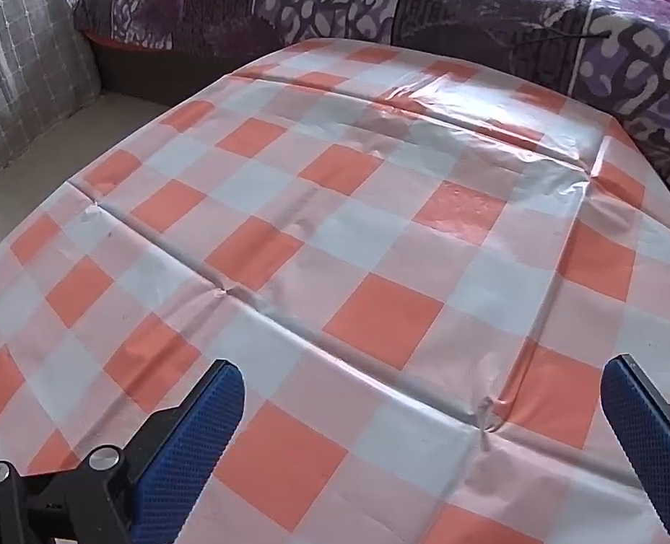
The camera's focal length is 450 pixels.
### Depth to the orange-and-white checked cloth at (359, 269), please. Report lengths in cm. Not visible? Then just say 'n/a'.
Close to 30 centimeters.

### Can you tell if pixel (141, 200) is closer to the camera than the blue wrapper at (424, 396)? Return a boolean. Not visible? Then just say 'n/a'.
n/a

